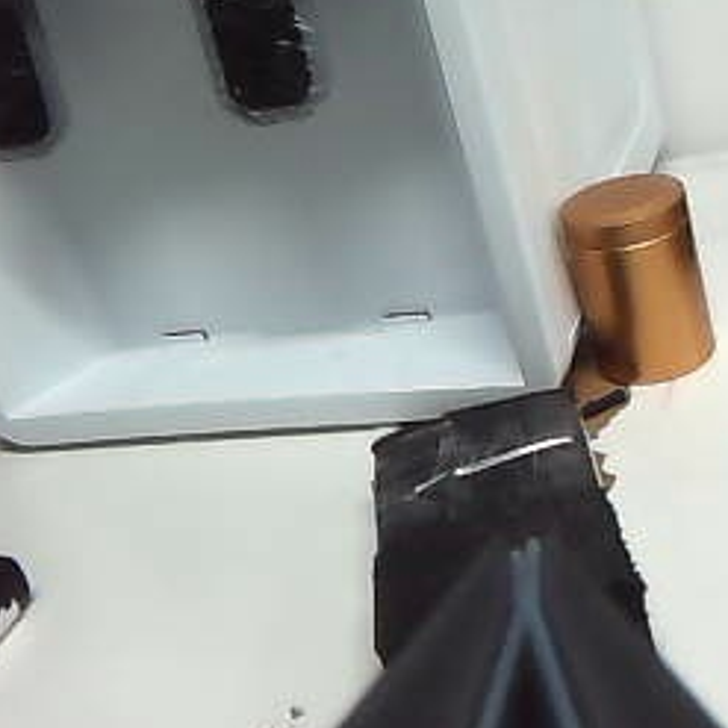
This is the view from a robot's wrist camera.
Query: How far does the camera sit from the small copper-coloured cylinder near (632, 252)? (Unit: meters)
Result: It's roughly 0.458 m from the lens.
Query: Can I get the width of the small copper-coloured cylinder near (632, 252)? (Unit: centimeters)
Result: 4.3 cm wide.
